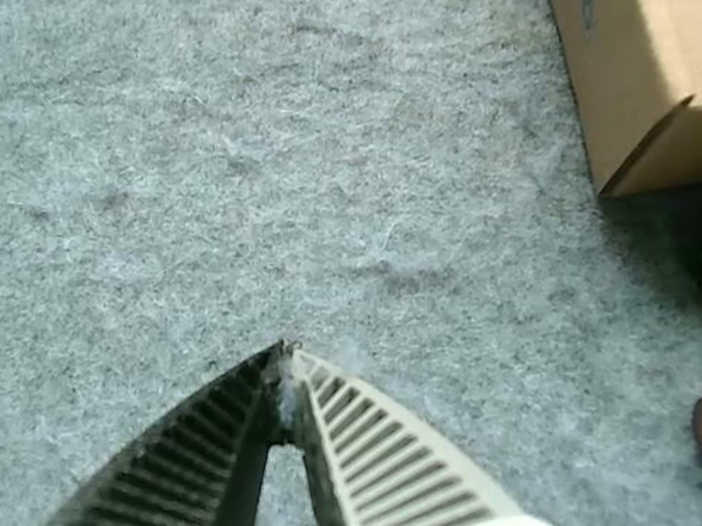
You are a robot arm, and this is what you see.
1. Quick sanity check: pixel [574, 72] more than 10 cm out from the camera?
Yes.
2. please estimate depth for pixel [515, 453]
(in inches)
It's 6.1 in away.
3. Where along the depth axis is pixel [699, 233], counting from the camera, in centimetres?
Depth: 16.3 cm.
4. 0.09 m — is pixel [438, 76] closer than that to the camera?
No.
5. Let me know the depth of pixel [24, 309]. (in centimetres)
I'd say 18.2 cm.
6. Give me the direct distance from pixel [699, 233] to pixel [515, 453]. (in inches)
~2.8 in
